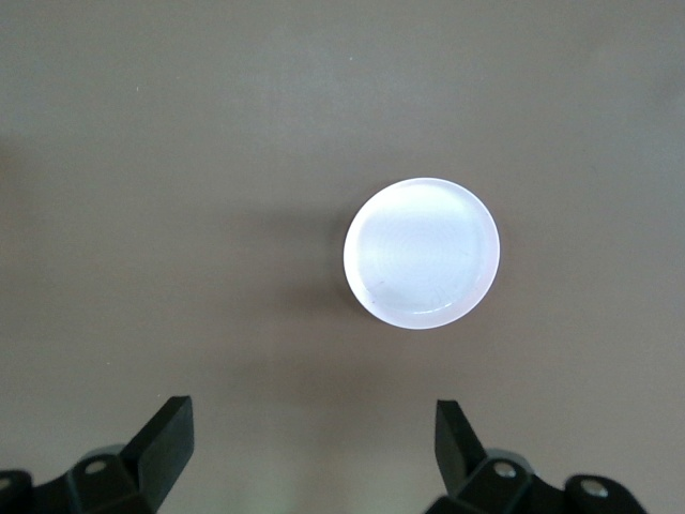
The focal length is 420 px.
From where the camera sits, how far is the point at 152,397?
56.0cm

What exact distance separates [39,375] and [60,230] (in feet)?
0.680

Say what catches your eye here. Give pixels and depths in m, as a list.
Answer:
- white plate (423, 251): 0.508 m

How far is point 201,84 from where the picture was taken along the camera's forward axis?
0.461 metres

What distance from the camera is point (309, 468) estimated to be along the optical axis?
58.9 centimetres

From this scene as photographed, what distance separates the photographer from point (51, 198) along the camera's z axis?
1.617 ft

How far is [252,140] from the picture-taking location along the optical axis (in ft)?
1.563

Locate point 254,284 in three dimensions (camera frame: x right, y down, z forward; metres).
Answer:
(-0.114, 0.032, 0.520)

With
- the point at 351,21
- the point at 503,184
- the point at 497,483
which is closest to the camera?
the point at 497,483

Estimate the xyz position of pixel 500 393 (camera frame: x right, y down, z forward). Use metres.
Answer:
(0.210, 0.182, 0.559)

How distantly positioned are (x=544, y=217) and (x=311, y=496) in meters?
0.501

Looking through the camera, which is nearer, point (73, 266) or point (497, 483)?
point (497, 483)

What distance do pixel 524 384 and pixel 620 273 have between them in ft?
0.616

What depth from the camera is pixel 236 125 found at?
472 mm

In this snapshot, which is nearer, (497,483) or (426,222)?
(497,483)

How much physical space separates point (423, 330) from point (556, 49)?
1.177ft

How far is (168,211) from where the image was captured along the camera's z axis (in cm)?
49.7

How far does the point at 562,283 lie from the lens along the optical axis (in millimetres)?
519
